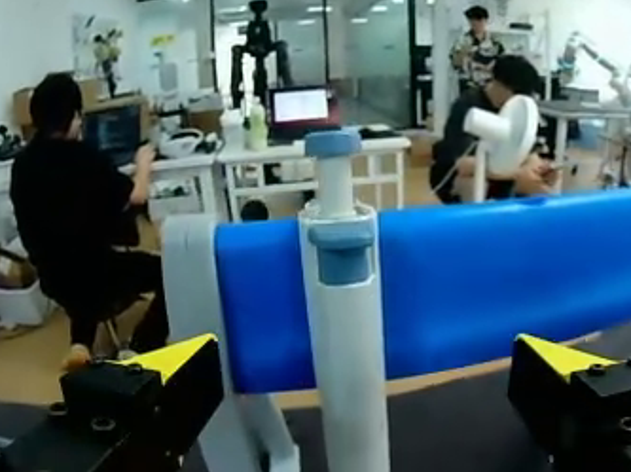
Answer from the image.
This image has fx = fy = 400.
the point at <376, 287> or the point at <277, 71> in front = point at <376, 287>
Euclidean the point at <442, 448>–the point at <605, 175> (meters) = 3.36
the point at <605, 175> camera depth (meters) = 2.70
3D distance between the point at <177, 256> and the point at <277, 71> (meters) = 2.97
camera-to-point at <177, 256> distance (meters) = 0.14
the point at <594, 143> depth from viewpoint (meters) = 3.39
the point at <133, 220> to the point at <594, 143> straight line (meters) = 4.19
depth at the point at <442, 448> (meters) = 0.33
